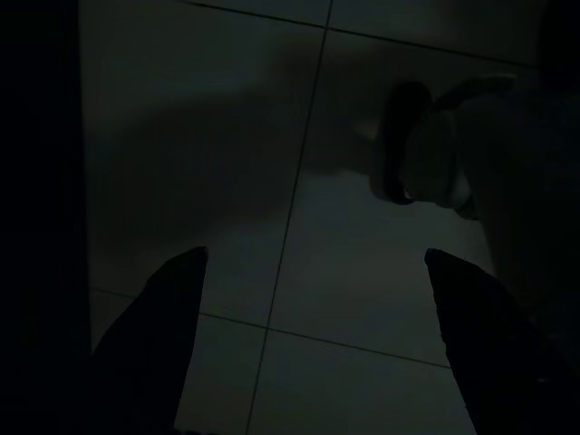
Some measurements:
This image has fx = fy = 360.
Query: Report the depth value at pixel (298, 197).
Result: 596 millimeters
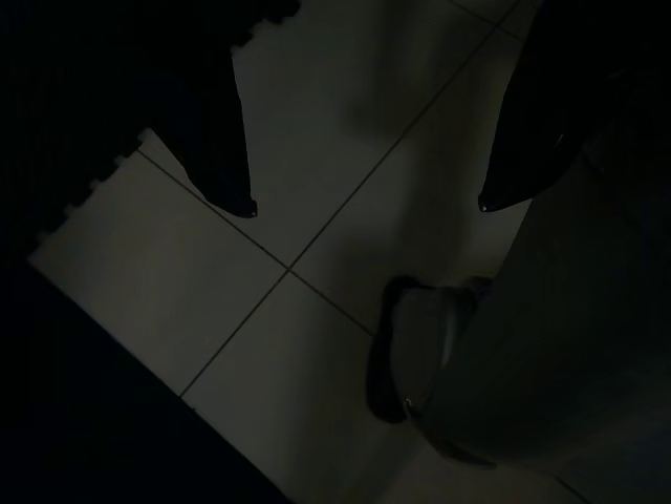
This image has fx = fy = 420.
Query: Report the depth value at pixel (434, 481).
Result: 532 millimeters
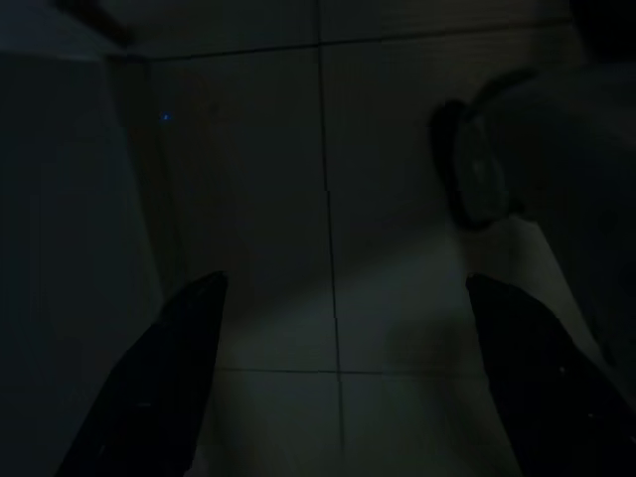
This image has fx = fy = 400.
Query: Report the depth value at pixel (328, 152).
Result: 596 millimeters
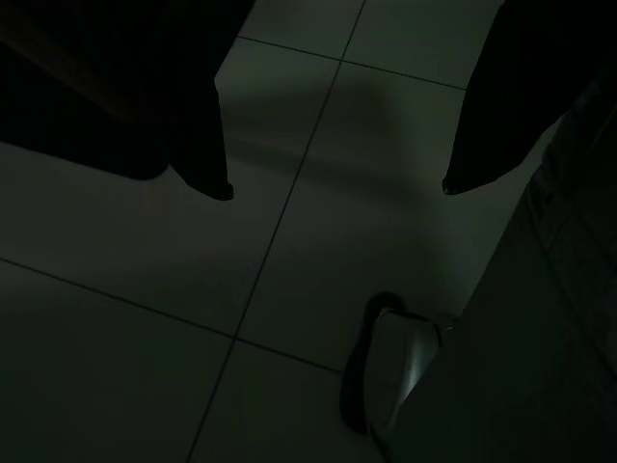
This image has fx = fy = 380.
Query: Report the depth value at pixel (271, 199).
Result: 646 millimeters
